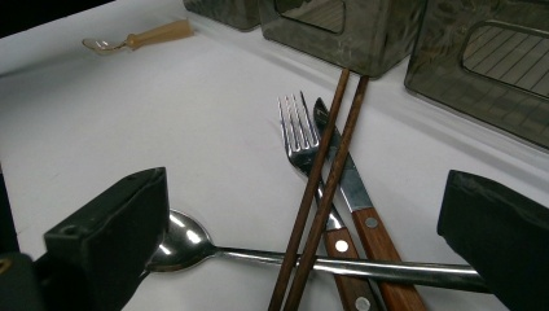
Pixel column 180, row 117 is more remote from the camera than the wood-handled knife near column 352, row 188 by 8 centimeters.
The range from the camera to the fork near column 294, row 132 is 20 centimeters.
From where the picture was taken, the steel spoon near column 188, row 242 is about 15 centimeters away.
